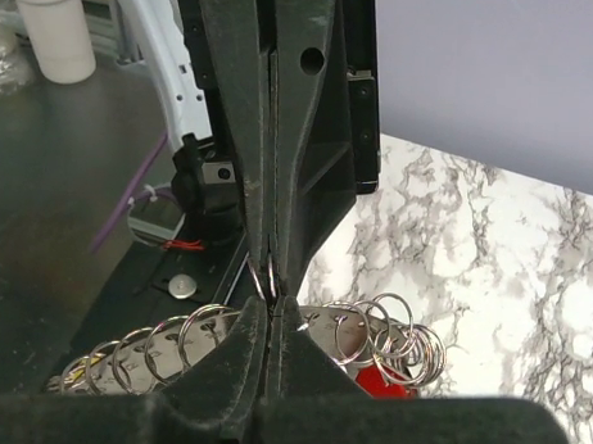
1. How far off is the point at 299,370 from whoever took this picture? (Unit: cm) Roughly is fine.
9 cm or so.
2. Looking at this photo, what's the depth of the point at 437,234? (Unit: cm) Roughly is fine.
Roughly 63 cm from the viewpoint.
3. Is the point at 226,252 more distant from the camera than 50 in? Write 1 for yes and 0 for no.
0
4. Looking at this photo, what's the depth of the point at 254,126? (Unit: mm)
About 167 mm.
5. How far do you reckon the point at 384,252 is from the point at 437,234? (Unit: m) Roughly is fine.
Around 0.08 m.
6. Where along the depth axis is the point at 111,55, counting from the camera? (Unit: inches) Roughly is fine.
It's 31 in away.
